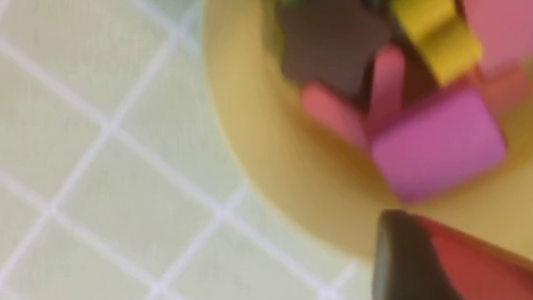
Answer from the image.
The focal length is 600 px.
How wide is the pink block @ (447, 139), so I know how far to open the claw in centimeters?
3.6
Distance of the pink block @ (447, 139) from the lens in centimeters?
18.1
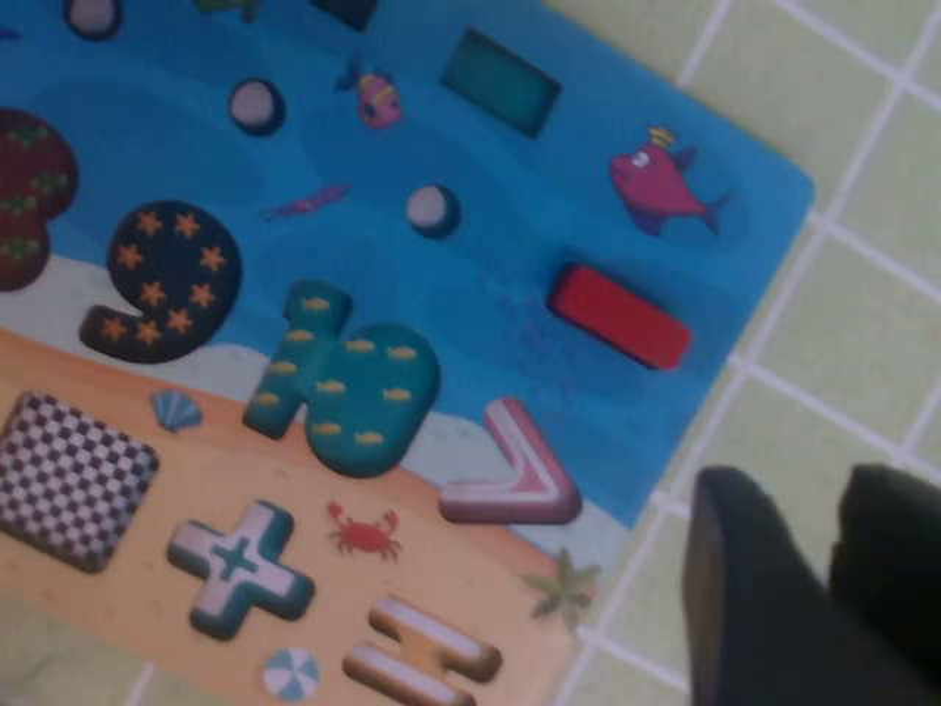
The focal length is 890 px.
How wide is the red block @ (590, 300), so I know how far to open the claw in centimeters?
1.3
Distance of the red block @ (590, 300) from the lens in centimeters?
22.0
